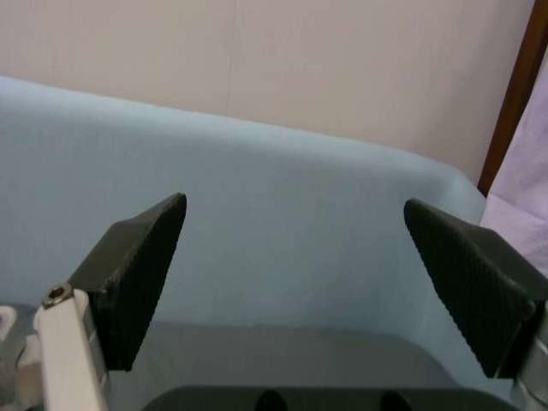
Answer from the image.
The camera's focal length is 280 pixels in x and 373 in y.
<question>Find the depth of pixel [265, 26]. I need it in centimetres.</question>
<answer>65.6</answer>
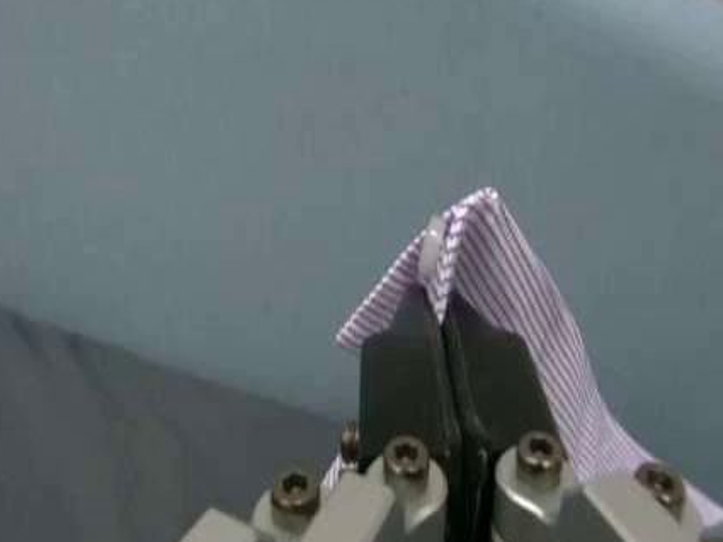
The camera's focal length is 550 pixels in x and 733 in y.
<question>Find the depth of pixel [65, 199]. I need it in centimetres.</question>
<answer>47.2</answer>
